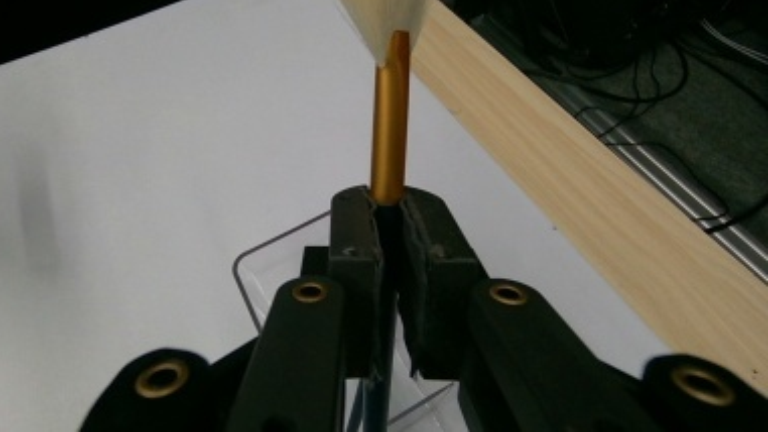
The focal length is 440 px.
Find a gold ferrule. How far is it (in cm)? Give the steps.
Pixel: (392, 73)
Edge pixels: (386, 205), (395, 33)
Apparent span = √((395 - 386)² + (205 - 33)²) = 172 px
Physical span ≈ 3.6 cm
Depth = focal length × physical span / apparent span = 440 × 3.6 / 172 = 9.2 cm
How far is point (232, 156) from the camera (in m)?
0.346
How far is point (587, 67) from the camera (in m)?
1.436
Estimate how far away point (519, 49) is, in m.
1.422
